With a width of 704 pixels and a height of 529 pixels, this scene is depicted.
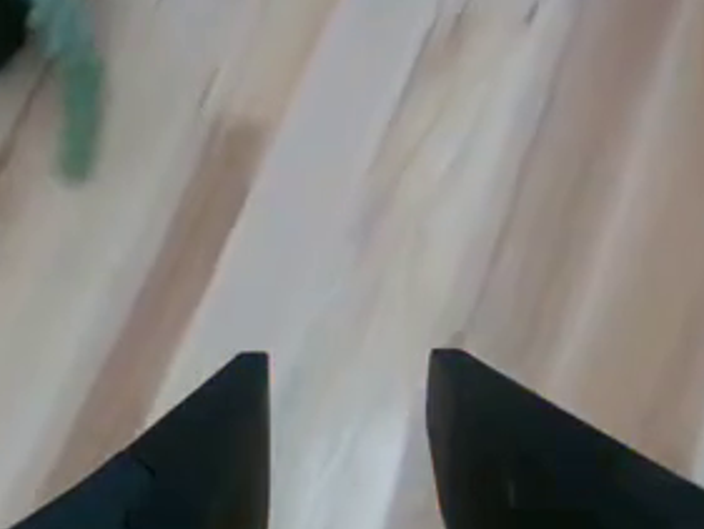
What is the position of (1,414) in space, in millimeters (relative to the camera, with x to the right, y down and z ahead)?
(-141, 60, 316)

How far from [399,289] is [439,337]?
0.075 ft

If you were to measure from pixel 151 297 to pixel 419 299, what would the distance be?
0.11 m

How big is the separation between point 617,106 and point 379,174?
0.287 feet

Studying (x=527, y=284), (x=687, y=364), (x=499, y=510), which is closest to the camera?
(x=499, y=510)

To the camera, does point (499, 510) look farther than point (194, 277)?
No

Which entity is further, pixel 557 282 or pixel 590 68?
pixel 590 68

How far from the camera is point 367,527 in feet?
0.88

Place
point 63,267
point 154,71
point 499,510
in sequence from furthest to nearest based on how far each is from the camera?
point 154,71 > point 63,267 > point 499,510

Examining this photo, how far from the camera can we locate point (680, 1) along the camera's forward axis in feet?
0.99

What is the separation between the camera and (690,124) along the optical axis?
286mm

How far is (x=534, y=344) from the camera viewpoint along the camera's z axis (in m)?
0.27

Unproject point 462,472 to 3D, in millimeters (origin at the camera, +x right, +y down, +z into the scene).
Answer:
(12, 23, 92)

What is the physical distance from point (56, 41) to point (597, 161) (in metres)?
0.23

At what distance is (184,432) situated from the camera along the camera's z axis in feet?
0.26

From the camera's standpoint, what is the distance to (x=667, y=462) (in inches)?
9.93

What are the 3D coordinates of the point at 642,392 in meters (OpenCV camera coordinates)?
(0.089, 0.039, 0.260)

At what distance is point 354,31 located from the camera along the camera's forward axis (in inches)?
13.17

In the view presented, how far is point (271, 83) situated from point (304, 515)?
0.565 ft

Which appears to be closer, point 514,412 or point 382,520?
point 514,412

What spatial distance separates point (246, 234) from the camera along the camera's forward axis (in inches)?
12.40

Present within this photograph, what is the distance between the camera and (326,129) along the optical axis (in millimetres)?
322

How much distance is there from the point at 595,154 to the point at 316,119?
4.18 inches
